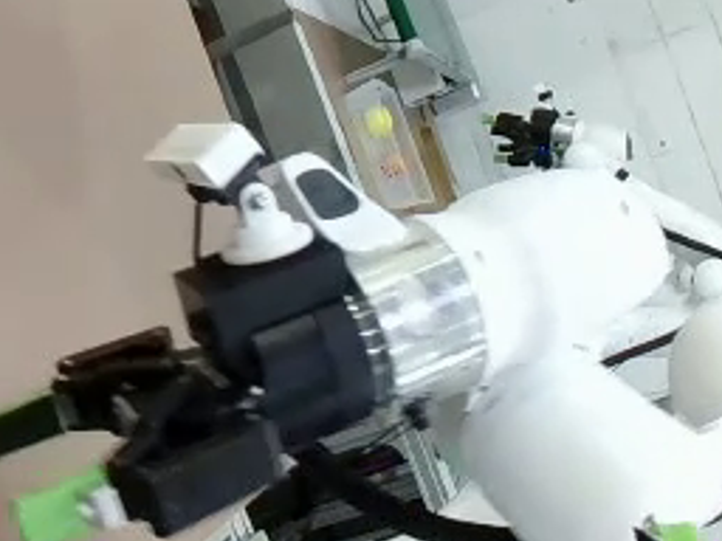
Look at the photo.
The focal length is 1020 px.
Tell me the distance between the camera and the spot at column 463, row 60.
Around 2.75 m.
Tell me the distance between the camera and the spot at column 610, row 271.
Around 0.51 m.
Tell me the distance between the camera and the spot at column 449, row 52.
Around 2.50 m.
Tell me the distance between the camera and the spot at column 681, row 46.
Around 3.24 m.
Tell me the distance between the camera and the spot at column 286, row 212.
Around 0.44 m.
